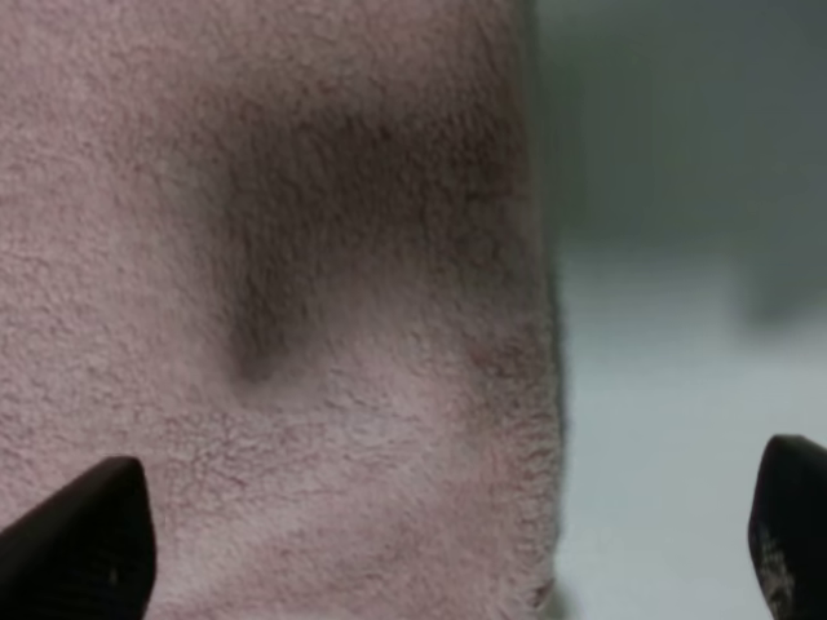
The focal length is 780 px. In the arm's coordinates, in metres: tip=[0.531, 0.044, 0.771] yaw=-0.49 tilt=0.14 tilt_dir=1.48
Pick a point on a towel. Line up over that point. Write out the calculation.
Towel: pixel (274, 291)
Spot straight below the gripper: (444, 427)
Error right in the image: about -0.033 m
Error up in the image: about 0.026 m
Image right, in the arm's axes = (cos(yaw), sin(yaw)) = (cos(-0.49), sin(-0.49)) = (0.882, -0.471)
Image up, in the arm's axes = (-sin(yaw), cos(yaw)) = (0.471, 0.882)
Move = error right * image right + error up * image up = -0.033 * (0.882, -0.471) + 0.026 * (0.471, 0.882) = (-0.017, 0.038) m
Goal = tip + move = (0.531, 0.044) + (-0.017, 0.038) = (0.514, 0.082) m
Distance to move = sqrt((-0.017)^2 + 0.038^2) = 0.042 m
Lined up before the move (within 0.02 m)? 0.042 >= 0.02, so no
